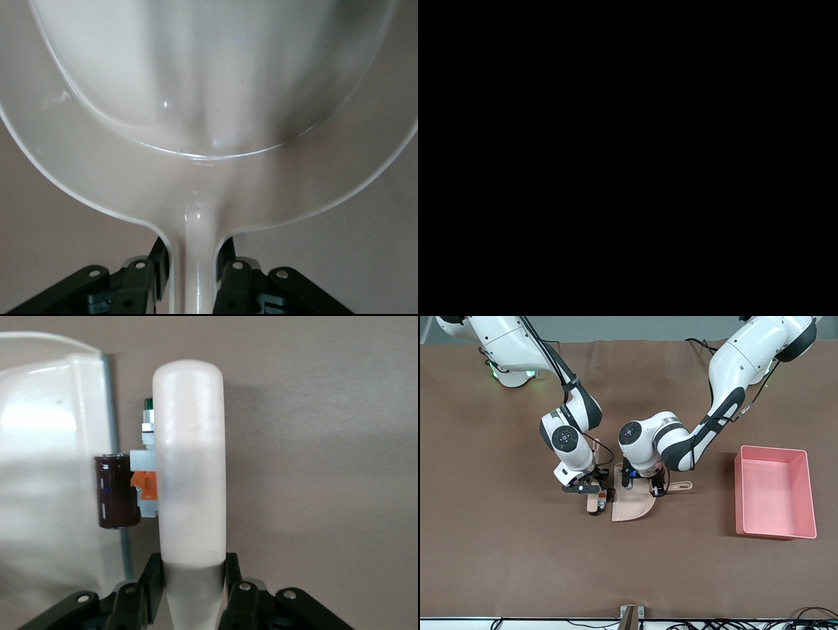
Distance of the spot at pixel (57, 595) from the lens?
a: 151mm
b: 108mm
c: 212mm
c
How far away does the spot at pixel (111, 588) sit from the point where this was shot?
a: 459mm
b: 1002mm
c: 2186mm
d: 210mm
d
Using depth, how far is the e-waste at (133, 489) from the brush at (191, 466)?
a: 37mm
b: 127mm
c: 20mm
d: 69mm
d
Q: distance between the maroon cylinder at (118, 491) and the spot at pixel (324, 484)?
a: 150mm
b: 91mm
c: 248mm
a
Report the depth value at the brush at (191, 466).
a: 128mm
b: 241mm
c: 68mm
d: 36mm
a
